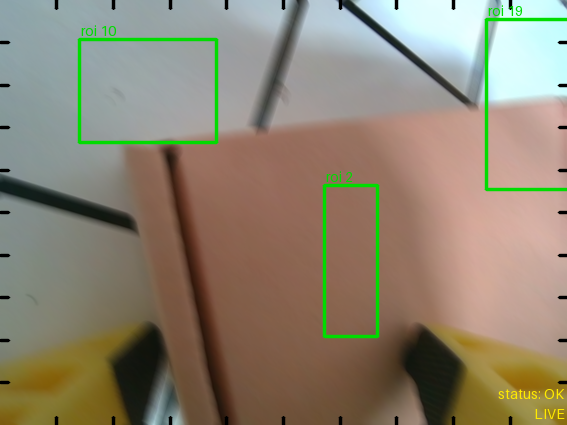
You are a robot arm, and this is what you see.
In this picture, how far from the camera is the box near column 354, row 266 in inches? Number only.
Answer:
3.5
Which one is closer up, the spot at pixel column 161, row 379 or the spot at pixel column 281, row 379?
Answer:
spot at pixel column 281, row 379
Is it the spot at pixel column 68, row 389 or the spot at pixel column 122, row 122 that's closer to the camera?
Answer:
spot at pixel column 68, row 389
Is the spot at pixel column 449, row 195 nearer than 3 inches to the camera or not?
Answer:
no
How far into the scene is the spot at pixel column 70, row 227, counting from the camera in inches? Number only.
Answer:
3.5
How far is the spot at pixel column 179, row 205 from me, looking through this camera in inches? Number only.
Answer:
2.8
